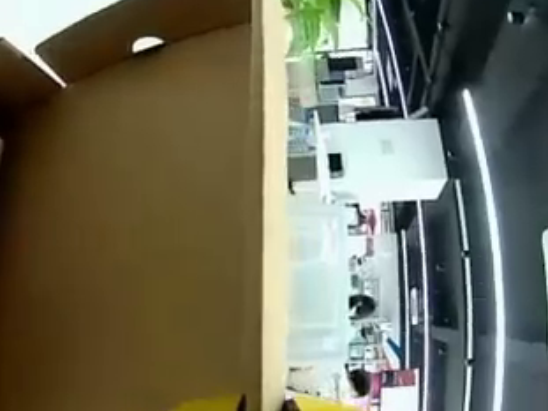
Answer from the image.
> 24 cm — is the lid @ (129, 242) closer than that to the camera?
yep
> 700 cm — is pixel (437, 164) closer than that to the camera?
yep
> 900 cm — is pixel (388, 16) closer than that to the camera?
yep
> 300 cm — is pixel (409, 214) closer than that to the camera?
nope
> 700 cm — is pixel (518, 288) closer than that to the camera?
yep
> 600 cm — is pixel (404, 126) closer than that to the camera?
yep
